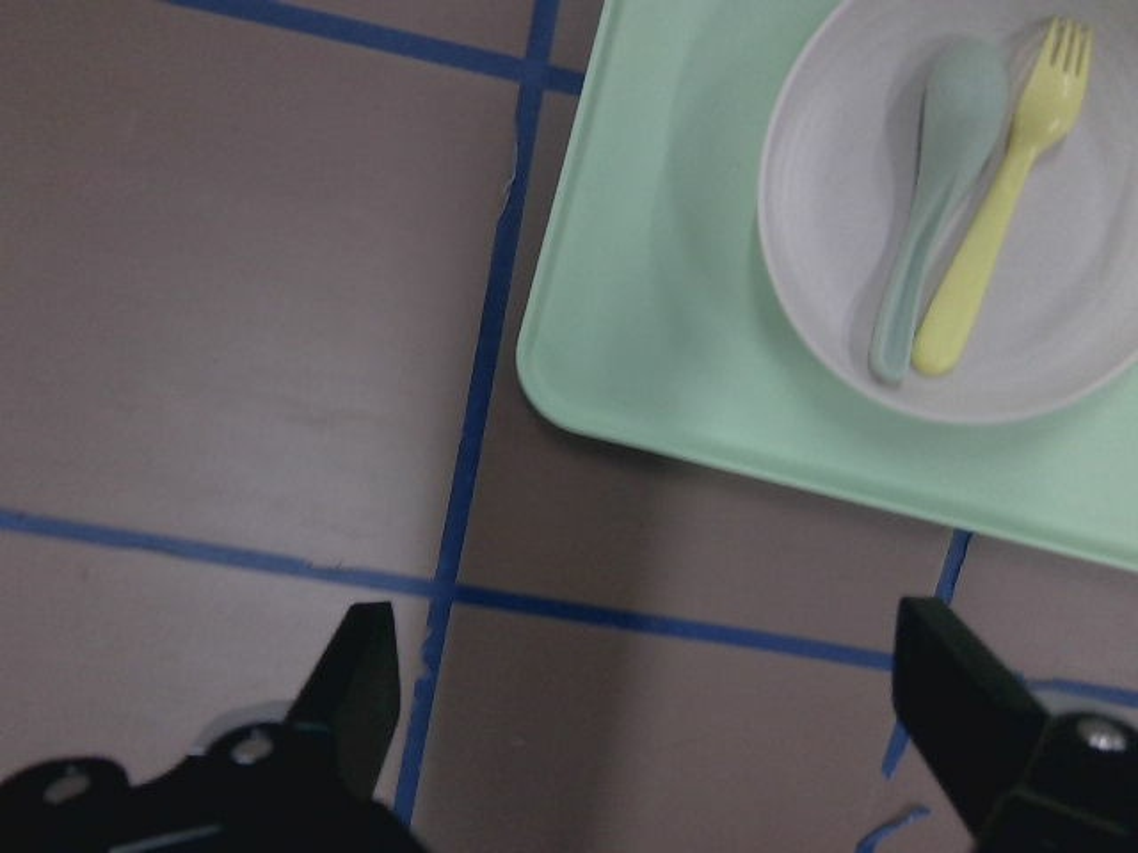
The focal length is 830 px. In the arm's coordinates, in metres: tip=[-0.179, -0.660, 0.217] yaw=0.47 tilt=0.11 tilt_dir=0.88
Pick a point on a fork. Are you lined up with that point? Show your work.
Fork: pixel (1049, 105)
Where the gripper would land: (571, 434)
Error right in the image ~ 0.198 m
Error up in the image ~ 0.135 m
Image right, in the arm's axes = (cos(yaw), sin(yaw)) = (cos(0.47), sin(0.47)) = (0.892, 0.453)
Image up, in the arm's axes = (-sin(yaw), cos(yaw)) = (-0.453, 0.892)
Move = error right * image right + error up * image up = 0.198 * (0.892, 0.453) + 0.135 * (-0.453, 0.892) = (0.115, 0.210) m
Goal = tip + move = (-0.179, -0.660) + (0.115, 0.210) = (-0.064, -0.450) m
Distance to move = sqrt(0.115**2 + 0.210**2) = 0.239 m
Lined up (within 0.02 m)? 0.239 >= 0.02, so no
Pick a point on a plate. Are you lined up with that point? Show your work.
Plate: pixel (1057, 327)
Where the gripper would land: (571, 434)
Error right in the image ~ 0.221 m
Error up in the image ~ 0.042 m
Image right, in the arm's axes = (cos(yaw), sin(yaw)) = (cos(0.47), sin(0.47)) = (0.892, 0.453)
Image up, in the arm's axes = (-sin(yaw), cos(yaw)) = (-0.453, 0.892)
Move = error right * image right + error up * image up = 0.221 * (0.892, 0.453) + 0.042 * (-0.453, 0.892) = (0.178, 0.138) m
Goal = tip + move = (-0.179, -0.660) + (0.178, 0.138) = (-0.001, -0.522) m
Distance to move = sqrt(0.178**2 + 0.138**2) = 0.225 m
Lined up (within 0.02 m)? 0.225 >= 0.02, so no
